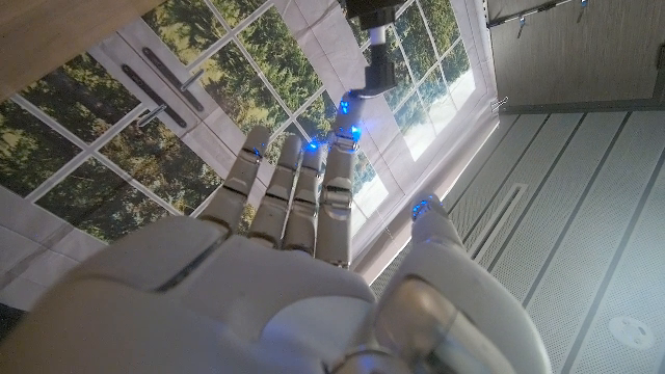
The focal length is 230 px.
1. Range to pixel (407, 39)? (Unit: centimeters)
68.9 cm
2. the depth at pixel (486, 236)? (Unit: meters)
1.384 m
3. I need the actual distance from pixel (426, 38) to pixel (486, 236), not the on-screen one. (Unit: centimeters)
112.9 cm
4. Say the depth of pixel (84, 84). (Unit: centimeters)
38.2 cm
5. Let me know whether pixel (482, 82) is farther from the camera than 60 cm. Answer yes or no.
Yes
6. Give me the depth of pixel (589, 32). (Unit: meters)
1.308 m
